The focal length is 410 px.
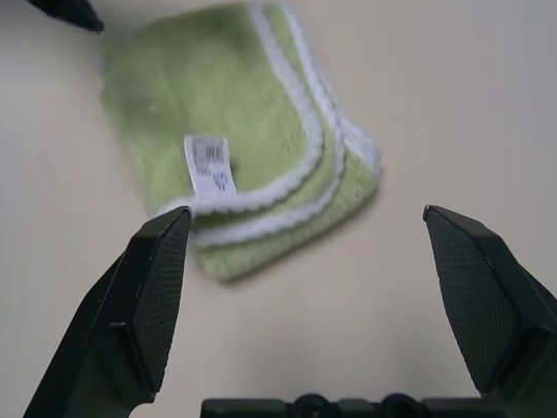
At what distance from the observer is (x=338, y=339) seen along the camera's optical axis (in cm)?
24.9

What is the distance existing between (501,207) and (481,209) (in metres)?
0.01

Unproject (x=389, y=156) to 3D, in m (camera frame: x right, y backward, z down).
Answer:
(0.075, -0.276, -0.036)

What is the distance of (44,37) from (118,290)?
10.62 inches

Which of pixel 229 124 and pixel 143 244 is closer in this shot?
pixel 143 244

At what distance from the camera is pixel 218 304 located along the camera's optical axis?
251 millimetres

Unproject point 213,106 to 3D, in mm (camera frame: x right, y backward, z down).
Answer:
(-42, -266, -67)

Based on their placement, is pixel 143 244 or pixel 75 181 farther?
pixel 75 181

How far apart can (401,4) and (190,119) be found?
186mm

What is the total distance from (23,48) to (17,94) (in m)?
0.04

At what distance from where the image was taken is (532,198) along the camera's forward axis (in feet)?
0.89

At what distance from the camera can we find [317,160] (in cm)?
25.4

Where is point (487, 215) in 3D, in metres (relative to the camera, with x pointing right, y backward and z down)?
(0.137, -0.268, 0.004)

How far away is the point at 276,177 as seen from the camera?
252mm

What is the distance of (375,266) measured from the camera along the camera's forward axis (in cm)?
25.9

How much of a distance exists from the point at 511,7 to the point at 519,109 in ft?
0.29

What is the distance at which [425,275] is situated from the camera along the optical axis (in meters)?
0.26

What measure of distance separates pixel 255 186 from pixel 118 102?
10.7 cm

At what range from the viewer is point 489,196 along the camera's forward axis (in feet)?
0.89

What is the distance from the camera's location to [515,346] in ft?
0.26

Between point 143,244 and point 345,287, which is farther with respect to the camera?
point 345,287
